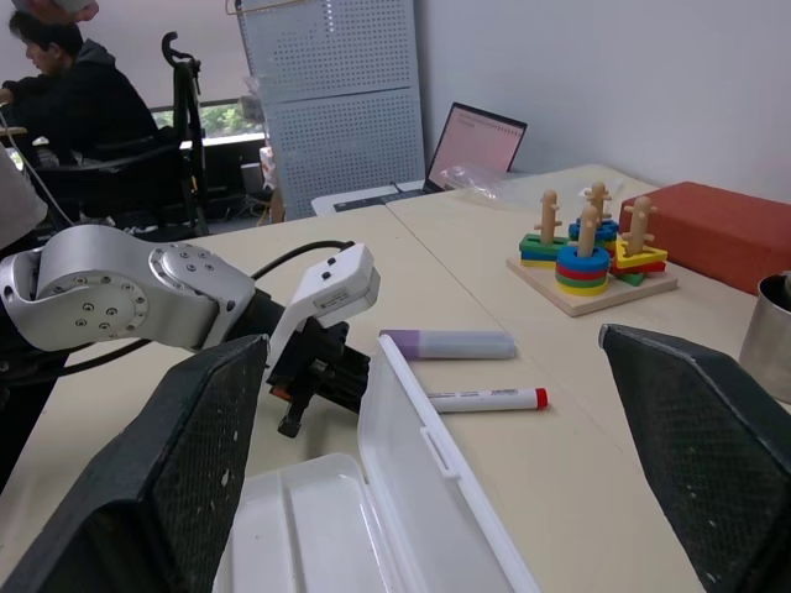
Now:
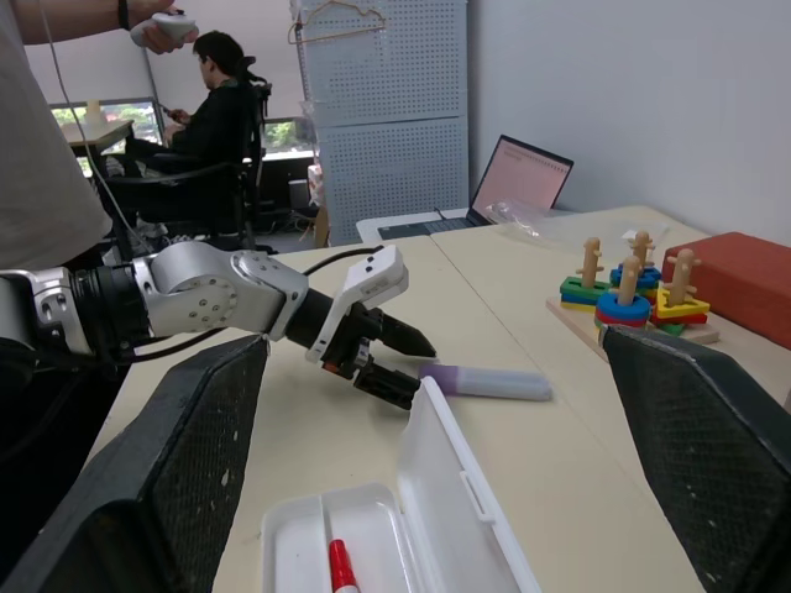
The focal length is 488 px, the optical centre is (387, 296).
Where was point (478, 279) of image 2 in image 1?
[437, 244]
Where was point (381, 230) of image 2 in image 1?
[337, 206]
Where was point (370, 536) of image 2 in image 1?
[333, 510]
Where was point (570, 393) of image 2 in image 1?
[534, 348]
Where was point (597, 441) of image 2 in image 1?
[564, 394]
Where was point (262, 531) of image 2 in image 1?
hidden
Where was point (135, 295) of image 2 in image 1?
moved
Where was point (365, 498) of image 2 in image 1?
[326, 471]
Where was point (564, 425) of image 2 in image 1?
[530, 381]
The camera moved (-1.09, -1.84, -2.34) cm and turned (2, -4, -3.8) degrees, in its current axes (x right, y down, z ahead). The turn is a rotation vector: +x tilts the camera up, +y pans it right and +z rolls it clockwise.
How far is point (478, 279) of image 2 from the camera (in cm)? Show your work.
Match in image 1: (437, 244)
Lens distortion: small
Corrected for the turn = (437, 244) rotated by (-2, 4, 3.8) degrees = (474, 265)
Disparity in y = 265 - 279 = -14 px
Pixels from centre = 265 - 296 = -31 px
Depth = (focal length × move down - pixels from centre × move ahead) / disparity = (488 × (-1.84) - (-31) × (-2.34)) / (-14) = (-897.92 - 72.54) / (-14) = -970.46 / (-14) = 69.3 cm
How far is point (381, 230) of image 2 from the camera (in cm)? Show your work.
Match in image 1: (337, 206)
Lens distortion: small
Corrected for the turn = (337, 206) rotated by (-2, 4, 3.8) degrees = (377, 222)
Disparity in y = 222 - 230 = -8 px, too small to triangulate
Estimated depth ≈ 134.8 cm
